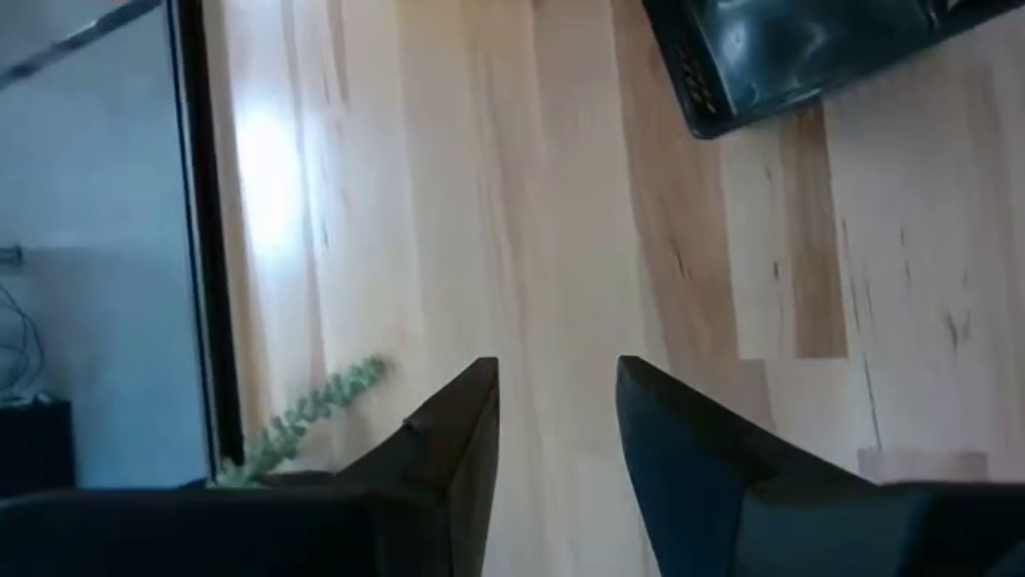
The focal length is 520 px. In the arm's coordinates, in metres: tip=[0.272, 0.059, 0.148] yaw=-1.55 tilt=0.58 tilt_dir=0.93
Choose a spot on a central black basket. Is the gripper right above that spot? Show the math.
Central black basket: pixel (801, 47)
Spot straight below the gripper: (691, 330)
Gap right in the image ≈ 0.048 m
Gap up in the image ≈ 0.128 m
Image right, in the arm's axes = (cos(yaw), sin(yaw)) = (cos(-1.55), sin(-1.55)) = (0.021, -1.000)
Image up, in the arm's axes = (-sin(yaw), cos(yaw)) = (1.000, 0.021)
Move = gap right * image right + gap up * image up = 0.048 * (0.021, -1.000) + 0.128 * (1.000, 0.021) = (0.129, -0.045) m
Target = tip + move = (0.272, 0.059) + (0.129, -0.045) = (0.401, 0.014) m
Length of the move = sqrt(0.129^2 + (-0.045)^2) = 0.137 m
Lined up (within 0.02 m)? 0.137 >= 0.02, so no
